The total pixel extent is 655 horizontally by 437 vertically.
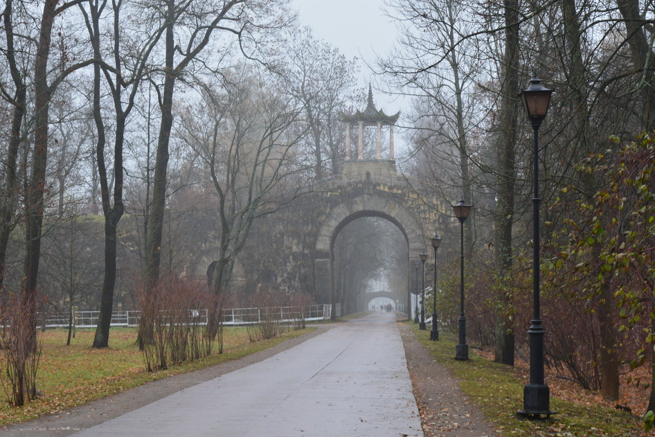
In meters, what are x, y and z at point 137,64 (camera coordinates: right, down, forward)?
(-5.75, -4.67, 24.63)

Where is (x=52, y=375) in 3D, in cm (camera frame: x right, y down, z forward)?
(-594, 340, 1753)

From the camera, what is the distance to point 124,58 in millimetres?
24743

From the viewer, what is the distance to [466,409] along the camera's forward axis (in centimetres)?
1085

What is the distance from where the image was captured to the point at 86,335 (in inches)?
1413

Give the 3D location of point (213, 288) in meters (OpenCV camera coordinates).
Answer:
(-3.49, 2.14, 25.00)

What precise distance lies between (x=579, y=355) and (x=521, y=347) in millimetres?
7149

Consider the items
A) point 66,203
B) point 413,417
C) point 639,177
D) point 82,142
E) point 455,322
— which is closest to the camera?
point 639,177

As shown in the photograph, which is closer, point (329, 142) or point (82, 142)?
point (82, 142)

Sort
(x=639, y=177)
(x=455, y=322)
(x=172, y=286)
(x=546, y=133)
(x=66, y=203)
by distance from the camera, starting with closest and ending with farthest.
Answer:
1. (x=639, y=177)
2. (x=546, y=133)
3. (x=172, y=286)
4. (x=66, y=203)
5. (x=455, y=322)

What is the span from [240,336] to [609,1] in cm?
2497

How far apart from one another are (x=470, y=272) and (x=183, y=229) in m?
29.3

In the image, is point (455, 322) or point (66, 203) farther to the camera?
point (455, 322)

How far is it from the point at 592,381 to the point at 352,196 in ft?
111

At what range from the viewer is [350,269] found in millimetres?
72494

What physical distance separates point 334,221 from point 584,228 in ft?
128

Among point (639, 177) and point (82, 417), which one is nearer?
point (639, 177)

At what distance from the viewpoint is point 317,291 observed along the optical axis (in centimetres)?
5291

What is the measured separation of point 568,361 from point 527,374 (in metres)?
0.94

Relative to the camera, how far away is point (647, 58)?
1045 cm

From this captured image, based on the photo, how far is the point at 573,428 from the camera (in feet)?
30.7

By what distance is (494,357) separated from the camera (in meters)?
21.2

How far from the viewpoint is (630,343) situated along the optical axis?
12957 millimetres
